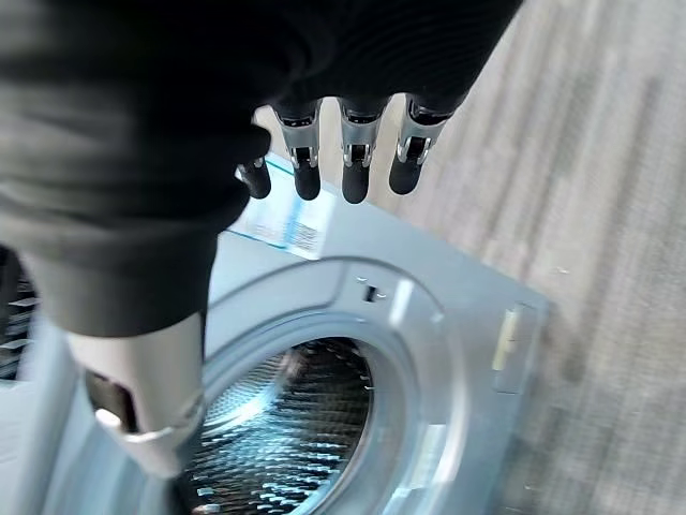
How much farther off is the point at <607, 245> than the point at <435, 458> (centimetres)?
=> 12.2 centimeters
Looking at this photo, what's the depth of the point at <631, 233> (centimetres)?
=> 53.1 centimeters
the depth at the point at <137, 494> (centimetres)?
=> 24.7 centimeters
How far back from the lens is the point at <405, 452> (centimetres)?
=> 42.9 centimeters
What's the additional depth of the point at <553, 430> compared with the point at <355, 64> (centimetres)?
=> 43.8 centimeters
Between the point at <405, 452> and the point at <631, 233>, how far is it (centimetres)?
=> 48.8 centimeters
